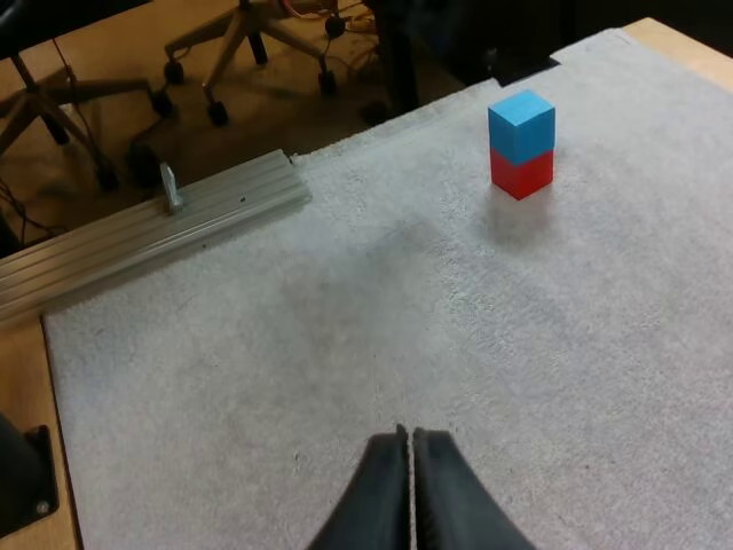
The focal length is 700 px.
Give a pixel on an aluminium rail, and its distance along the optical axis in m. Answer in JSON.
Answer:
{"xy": [173, 235], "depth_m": 0.635}

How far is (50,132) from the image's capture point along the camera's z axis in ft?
7.223

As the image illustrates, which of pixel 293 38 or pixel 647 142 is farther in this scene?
pixel 293 38

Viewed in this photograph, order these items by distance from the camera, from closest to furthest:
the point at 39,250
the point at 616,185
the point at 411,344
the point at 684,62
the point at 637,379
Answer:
the point at 637,379 < the point at 411,344 < the point at 616,185 < the point at 39,250 < the point at 684,62

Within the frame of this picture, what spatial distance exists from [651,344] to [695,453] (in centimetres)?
8.4

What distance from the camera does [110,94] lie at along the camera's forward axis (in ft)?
7.397

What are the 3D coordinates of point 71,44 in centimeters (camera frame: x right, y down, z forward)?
(-113.0, -90.3, 262.2)

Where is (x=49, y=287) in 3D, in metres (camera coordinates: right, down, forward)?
(-0.283, 0.001, 0.613)

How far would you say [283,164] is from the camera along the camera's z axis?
26.61 inches

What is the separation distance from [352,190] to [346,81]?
64.81 inches

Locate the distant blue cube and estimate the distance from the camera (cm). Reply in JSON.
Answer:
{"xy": [521, 122], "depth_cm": 54.7}

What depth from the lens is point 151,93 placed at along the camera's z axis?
2.256 meters

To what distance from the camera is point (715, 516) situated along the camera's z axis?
39.6cm

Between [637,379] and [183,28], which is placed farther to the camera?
[183,28]

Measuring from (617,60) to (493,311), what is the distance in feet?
1.187

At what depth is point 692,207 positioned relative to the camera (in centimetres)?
56.3

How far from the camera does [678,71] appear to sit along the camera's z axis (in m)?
0.694

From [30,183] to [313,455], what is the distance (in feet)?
6.376

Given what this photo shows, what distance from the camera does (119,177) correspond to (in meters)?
2.040
